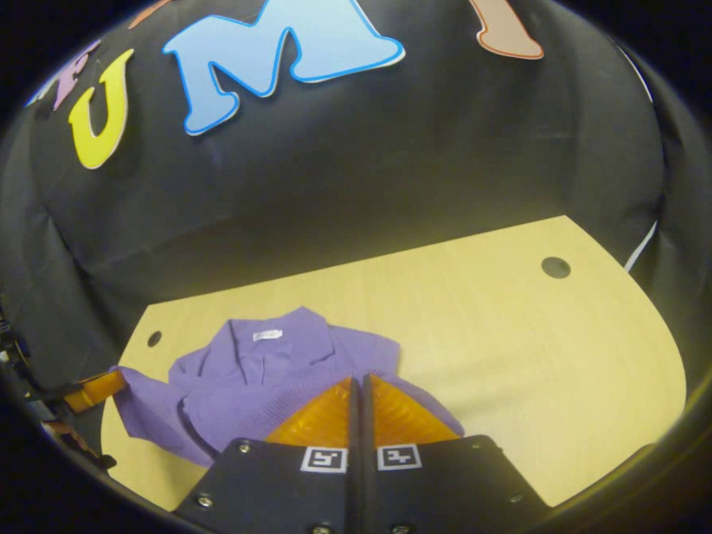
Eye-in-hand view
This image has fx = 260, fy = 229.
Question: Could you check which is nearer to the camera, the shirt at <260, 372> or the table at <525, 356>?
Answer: the table

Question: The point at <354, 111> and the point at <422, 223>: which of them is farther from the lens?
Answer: the point at <422, 223>

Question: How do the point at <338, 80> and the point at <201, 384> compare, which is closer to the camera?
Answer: the point at <338, 80>

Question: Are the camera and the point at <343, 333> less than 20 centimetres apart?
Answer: no

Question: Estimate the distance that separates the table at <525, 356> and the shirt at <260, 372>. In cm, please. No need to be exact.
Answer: about 37 centimetres

